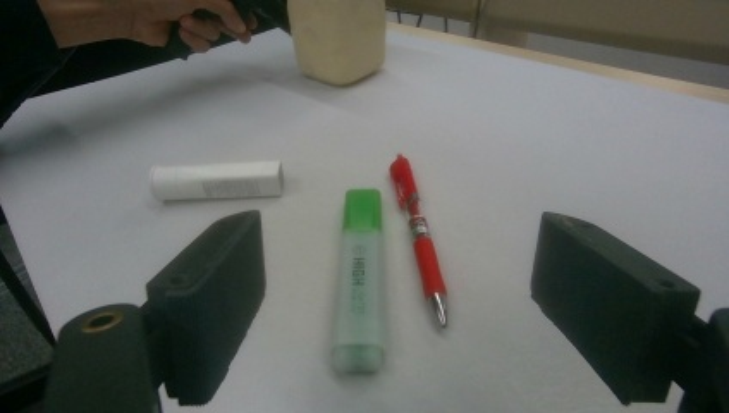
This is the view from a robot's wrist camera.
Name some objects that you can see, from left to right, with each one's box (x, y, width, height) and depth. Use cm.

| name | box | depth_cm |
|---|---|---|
| white cylindrical tube | [150, 162, 134, 39] | 25.8 |
| beige container | [287, 0, 98, 86] | 37.5 |
| green highlighter | [332, 189, 53, 184] | 16.9 |
| red pen | [390, 155, 57, 172] | 26.6 |

